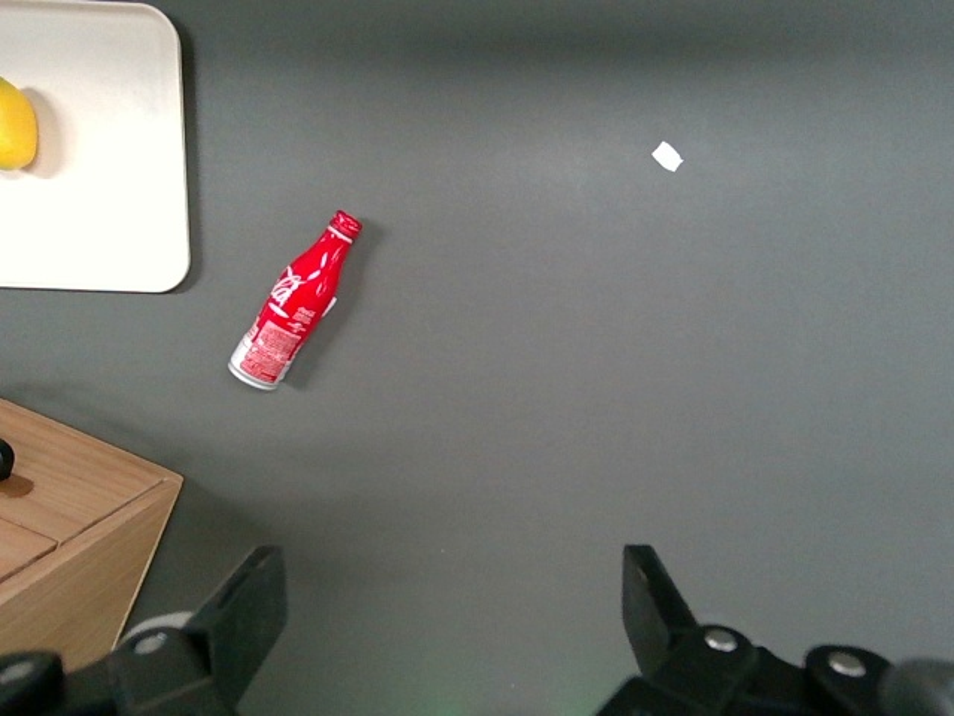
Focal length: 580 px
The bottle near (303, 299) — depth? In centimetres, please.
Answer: 52.9 cm.
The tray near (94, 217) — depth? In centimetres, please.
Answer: 56.5 cm.
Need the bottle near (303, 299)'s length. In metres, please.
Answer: 0.186 m.
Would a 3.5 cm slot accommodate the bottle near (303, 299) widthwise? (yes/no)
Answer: No.
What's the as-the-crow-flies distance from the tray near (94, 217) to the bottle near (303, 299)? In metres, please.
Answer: 0.239 m.
